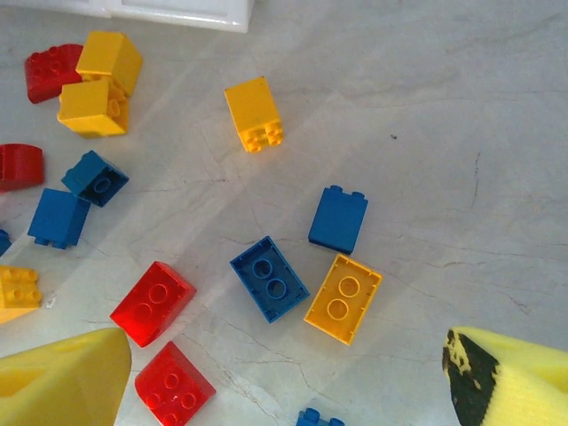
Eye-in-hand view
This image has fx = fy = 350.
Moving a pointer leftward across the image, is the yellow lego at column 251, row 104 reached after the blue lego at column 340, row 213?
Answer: Yes
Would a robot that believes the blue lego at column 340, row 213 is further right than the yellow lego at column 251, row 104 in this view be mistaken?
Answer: No
